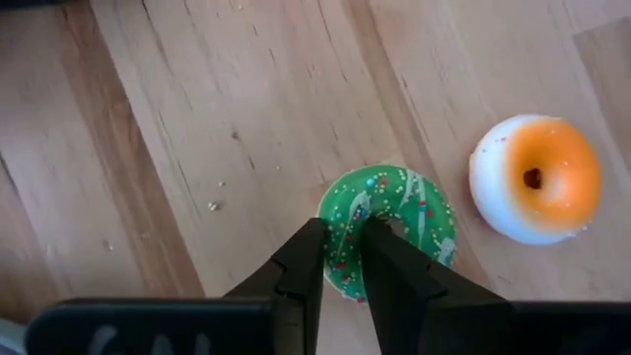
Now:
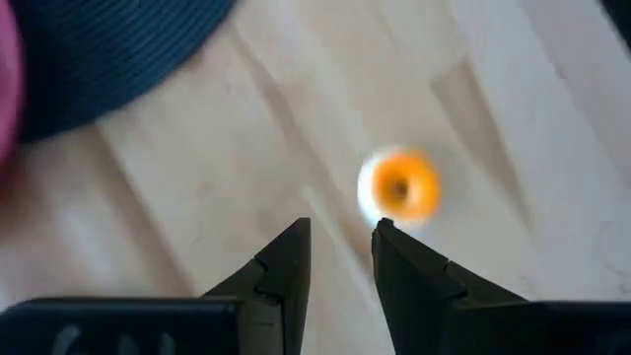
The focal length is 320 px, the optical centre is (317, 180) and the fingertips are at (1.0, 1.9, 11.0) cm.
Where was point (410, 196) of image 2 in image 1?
[552, 190]
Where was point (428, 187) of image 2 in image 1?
[588, 181]
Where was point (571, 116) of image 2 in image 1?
out of view
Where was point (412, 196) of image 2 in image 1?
[556, 190]
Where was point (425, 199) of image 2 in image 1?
[580, 197]
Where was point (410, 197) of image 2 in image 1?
[552, 191]
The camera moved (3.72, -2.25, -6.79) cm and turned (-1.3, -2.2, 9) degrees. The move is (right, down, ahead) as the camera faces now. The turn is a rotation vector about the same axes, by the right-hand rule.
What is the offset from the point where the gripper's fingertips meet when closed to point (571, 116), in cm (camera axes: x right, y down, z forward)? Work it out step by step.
Match in image 1: out of view, so can't triangulate
Depth by eye ≈ 19.5 cm
Right of the camera ≈ 15.7 cm
Down from the camera ≈ -3.9 cm
Offset = (right, down, depth) - fingertips = (15.7, -3.9, 19.5) - (1.0, 1.9, 11.0) = (14.7, -5.8, 8.5) cm
Would the fingertips close on that exact spot? no
